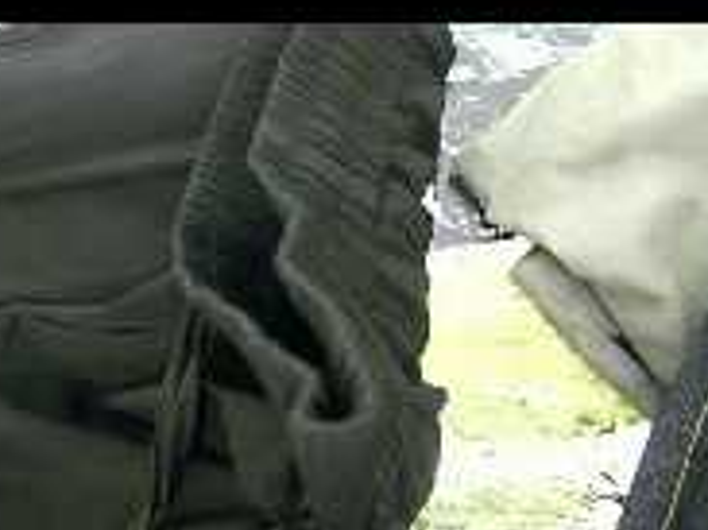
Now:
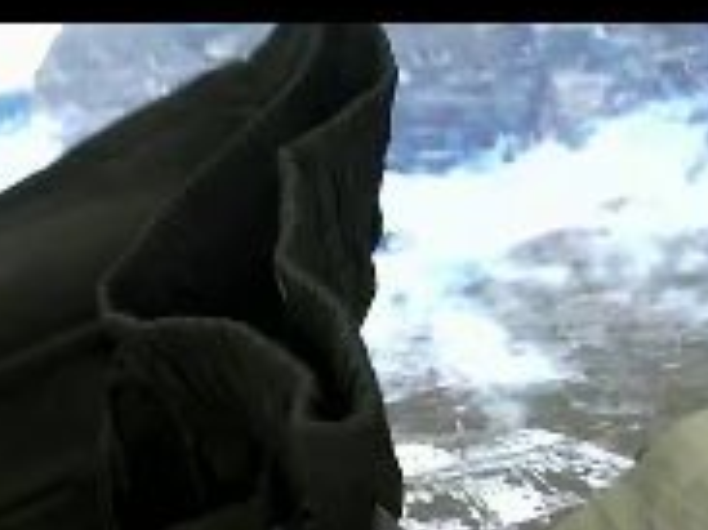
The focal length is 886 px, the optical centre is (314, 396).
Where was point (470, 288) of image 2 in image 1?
out of view
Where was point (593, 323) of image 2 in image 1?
out of view
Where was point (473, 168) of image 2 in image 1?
out of view
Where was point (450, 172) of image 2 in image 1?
out of view
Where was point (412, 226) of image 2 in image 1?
out of view
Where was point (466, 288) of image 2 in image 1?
out of view
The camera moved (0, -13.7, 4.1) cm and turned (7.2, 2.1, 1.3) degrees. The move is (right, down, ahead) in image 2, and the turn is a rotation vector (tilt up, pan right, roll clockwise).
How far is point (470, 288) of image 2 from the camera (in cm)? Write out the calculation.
In image 1: out of view, so can't triangulate
Depth: about 38.6 cm
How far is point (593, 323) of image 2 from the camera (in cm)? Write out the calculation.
In image 1: out of view, so can't triangulate
Depth: about 37.9 cm
